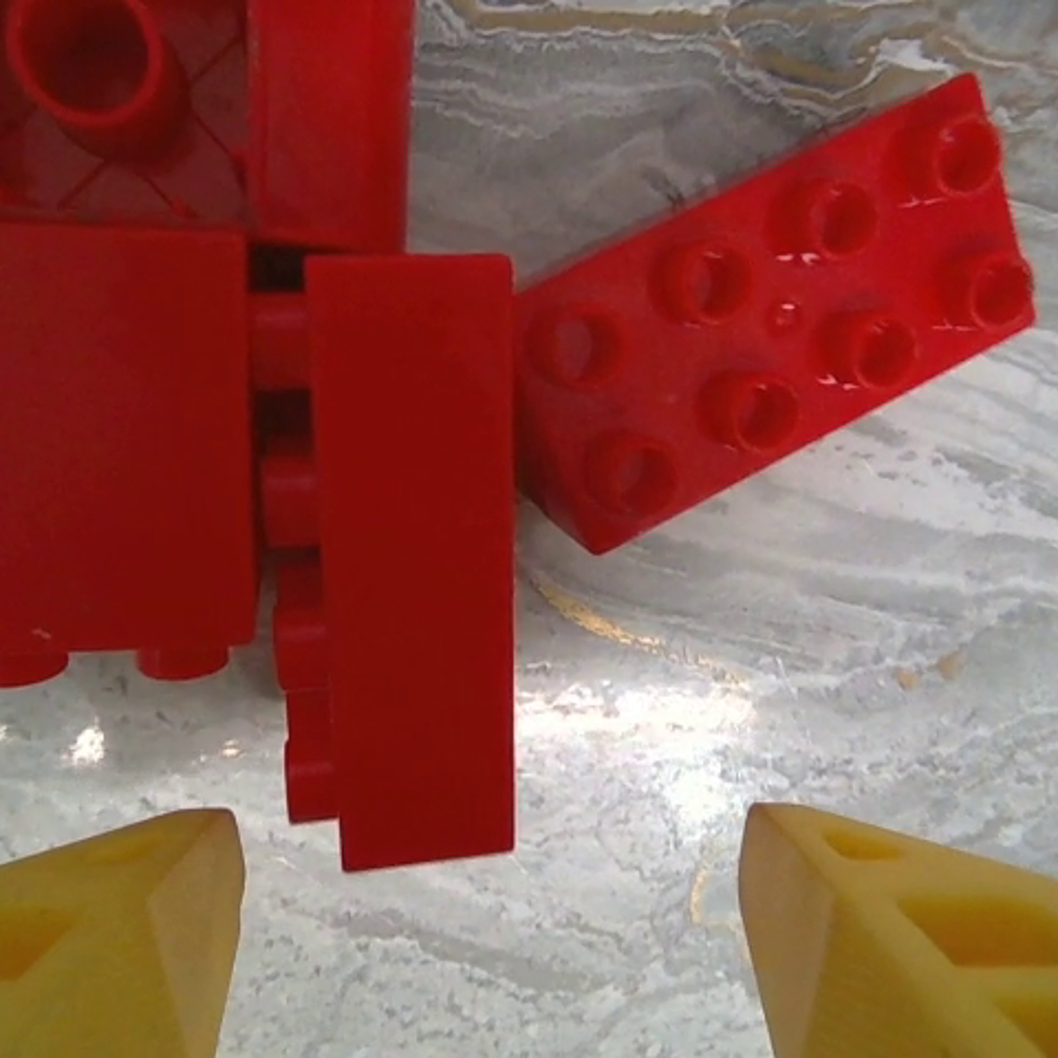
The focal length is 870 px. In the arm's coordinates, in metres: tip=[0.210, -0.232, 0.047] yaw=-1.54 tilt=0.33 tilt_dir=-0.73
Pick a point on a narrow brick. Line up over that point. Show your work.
Narrow brick: at (411, 552)
Spot straight below the gripper: (485, 849)
Error right in the picture ~ -0.007 m
Error up in the picture ~ 0.033 m
Picture right, in the arm's axes = (cos(yaw), sin(yaw)) = (cos(-1.54), sin(-1.54)) = (0.031, -1.000)
Picture up, in the arm's axes = (-sin(yaw), cos(yaw)) = (1.000, 0.031)
Move = error right * picture right + error up * picture up = -0.007 * (0.031, -1.000) + 0.033 * (1.000, 0.031) = (0.033, 0.008) m
Target = tip + move = (0.210, -0.232) + (0.033, 0.008) = (0.243, -0.224) m
Distance to move = sqrt(0.033**2 + 0.008**2) = 0.034 m
Lined up before the move (within 0.02 m)? 0.034 >= 0.02, so no
